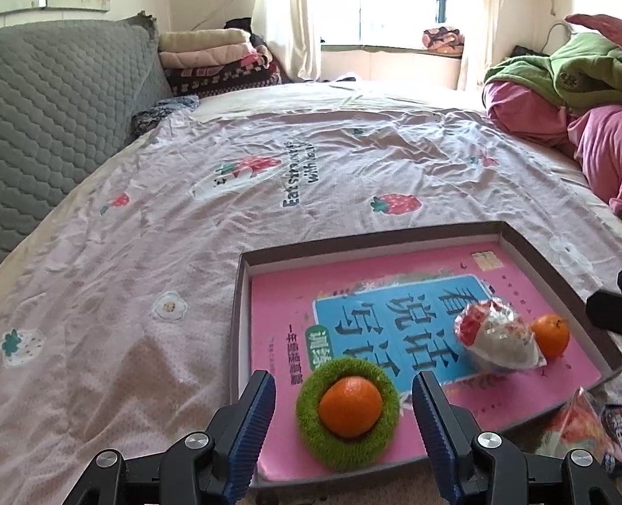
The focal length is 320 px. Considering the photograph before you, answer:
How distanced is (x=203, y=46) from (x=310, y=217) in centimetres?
162.0

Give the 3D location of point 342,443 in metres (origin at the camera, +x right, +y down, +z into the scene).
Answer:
(0.016, 0.113, 0.168)

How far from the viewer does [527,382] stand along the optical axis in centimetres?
19.4

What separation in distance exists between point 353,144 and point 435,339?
482mm

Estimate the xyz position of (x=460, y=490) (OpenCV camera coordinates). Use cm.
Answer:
(3.4, 5.6, 5.5)

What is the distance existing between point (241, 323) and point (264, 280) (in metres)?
0.07

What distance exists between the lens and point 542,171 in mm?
493

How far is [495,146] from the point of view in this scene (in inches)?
24.64

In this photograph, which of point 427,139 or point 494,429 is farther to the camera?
point 427,139

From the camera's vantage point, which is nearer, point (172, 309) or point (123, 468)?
point (123, 468)

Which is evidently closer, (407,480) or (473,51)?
(407,480)

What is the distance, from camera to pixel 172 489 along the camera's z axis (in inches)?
2.12

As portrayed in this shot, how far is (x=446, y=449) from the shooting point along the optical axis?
68 mm

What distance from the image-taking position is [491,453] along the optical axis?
60 mm

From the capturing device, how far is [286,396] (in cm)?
21.8

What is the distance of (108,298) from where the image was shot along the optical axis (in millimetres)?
308

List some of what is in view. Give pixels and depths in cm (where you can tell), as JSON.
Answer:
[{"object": "green fuzzy ring", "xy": [388, 419]}, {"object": "shallow brown tray", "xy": [378, 242], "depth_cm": 33.6}, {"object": "orange", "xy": [350, 404], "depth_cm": 17.5}, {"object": "wrapped egg-shaped snack", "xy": [498, 337], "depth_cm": 18.3}]

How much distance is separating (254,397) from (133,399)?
0.19 m
